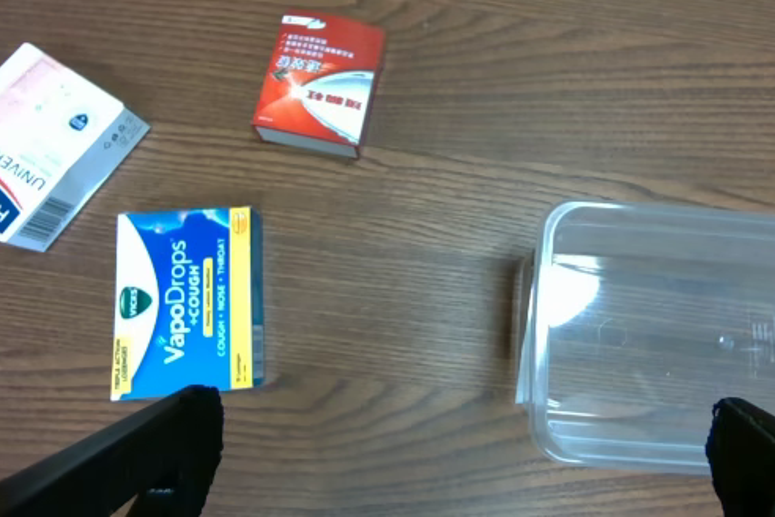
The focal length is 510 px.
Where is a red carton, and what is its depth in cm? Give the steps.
Position in the image: (312, 109)
Edges: (303, 146), (336, 16)
Apparent span = √((336 − 303)² + (146 − 16)²) = 134 px
Real span ≈ 9.1 cm
Depth = focal length × real span / apparent span = 510 × 9.1 / 134 = 34.6 cm
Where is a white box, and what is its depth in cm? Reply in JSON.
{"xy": [49, 133], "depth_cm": 31.2}
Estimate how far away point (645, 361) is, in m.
0.353
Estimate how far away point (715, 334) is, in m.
0.361
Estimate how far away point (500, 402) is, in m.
0.339
